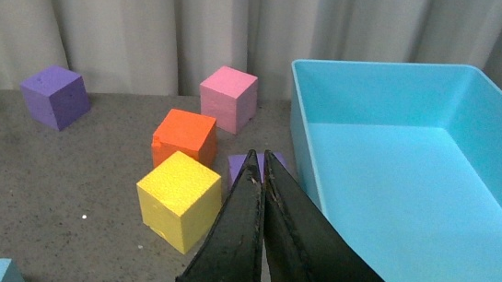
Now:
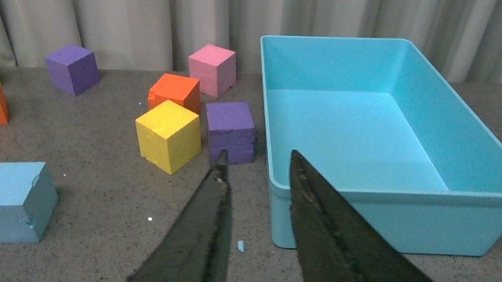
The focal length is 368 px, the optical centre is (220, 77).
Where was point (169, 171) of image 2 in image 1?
[182, 250]
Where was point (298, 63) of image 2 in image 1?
[336, 92]
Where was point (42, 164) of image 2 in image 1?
[7, 262]
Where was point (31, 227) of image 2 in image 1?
out of view
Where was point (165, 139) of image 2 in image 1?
[178, 216]
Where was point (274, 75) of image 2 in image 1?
[305, 105]
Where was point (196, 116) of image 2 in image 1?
[217, 177]
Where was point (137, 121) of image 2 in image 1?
[140, 183]
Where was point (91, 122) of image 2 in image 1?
[79, 170]
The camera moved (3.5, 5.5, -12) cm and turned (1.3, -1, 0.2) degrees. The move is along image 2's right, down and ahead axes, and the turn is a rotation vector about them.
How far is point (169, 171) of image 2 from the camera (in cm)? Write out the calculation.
Match in image 1: (182, 250)
Lens distortion: small
Without the rotation = (182, 250) rotated by (-1.3, 1, -0.2) degrees = (189, 260)
Shift in y = 260 - 171 = 89 px
Pixels from centre = 260 - 77 = 183 px
Depth = (focal length * move down - pixels from centre * move ahead) / shift = (368 * 5.5 - 183 * (-12)) / 89 = (2024 - (-2196)) / 89 = 4220 / 89 = 47.4 cm
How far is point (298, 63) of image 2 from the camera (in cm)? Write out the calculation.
Match in image 1: (336, 92)
Lens distortion: small
Without the rotation = (336, 92) rotated by (-1.3, 1, -0.2) degrees = (343, 100)
Shift in x = 343 - 298 = 45 px
Pixels from centre = 343 - 220 = 123 px
Depth = (focal length * move right - pixels from centre * move ahead) / shift = (368 * 3.5 - 123 * (-12)) / 45 = (1288 - (-1476)) / 45 = 2764 / 45 = 61.4 cm
